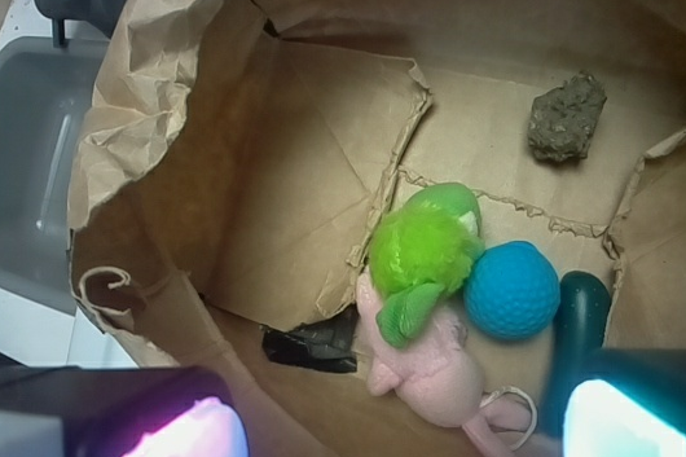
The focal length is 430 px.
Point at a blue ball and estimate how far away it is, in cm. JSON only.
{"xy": [513, 293], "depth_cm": 17.0}
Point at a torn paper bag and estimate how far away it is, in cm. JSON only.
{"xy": [300, 146], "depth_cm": 23.0}
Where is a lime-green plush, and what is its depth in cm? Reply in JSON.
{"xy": [421, 256], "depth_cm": 16.0}
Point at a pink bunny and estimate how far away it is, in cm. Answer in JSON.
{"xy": [435, 373], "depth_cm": 17.5}
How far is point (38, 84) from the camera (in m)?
0.330
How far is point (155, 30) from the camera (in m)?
0.130
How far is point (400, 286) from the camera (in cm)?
16.5
